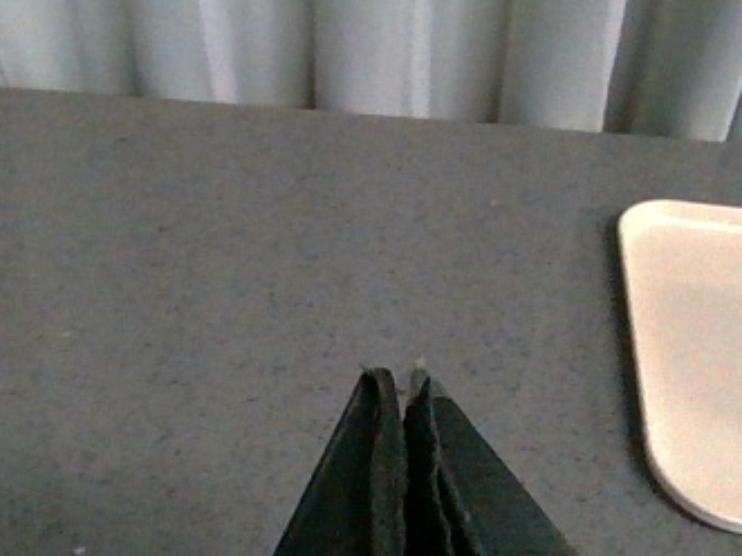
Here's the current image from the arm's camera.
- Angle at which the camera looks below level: 36 deg
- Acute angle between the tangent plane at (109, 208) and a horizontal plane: 0 deg
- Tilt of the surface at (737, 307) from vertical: 89 deg
